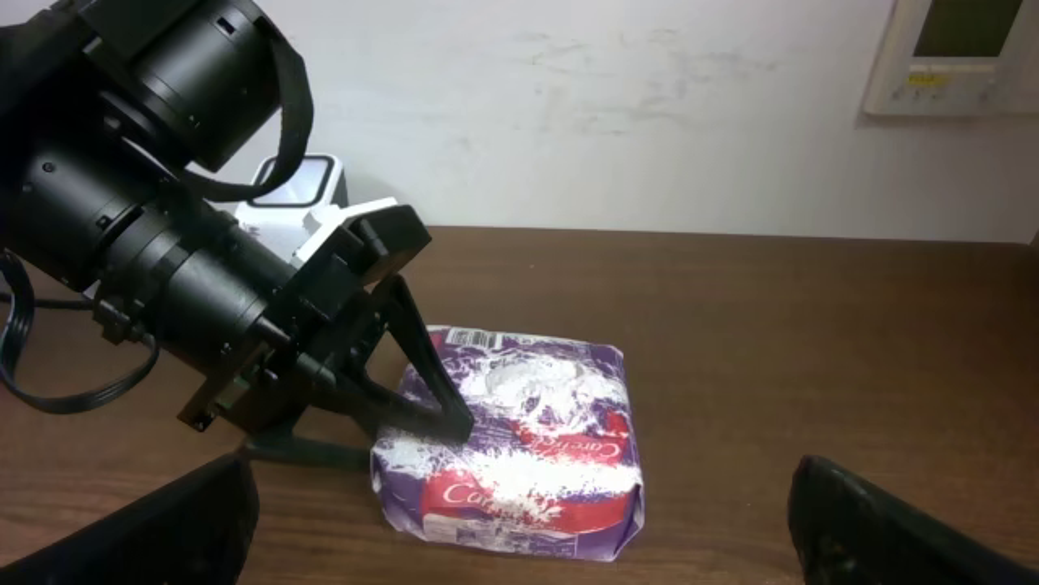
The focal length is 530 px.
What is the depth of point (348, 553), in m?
0.27
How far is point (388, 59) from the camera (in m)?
0.55
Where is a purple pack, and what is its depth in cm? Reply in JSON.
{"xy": [531, 489], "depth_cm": 23.9}
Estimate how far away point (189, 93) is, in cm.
17.9
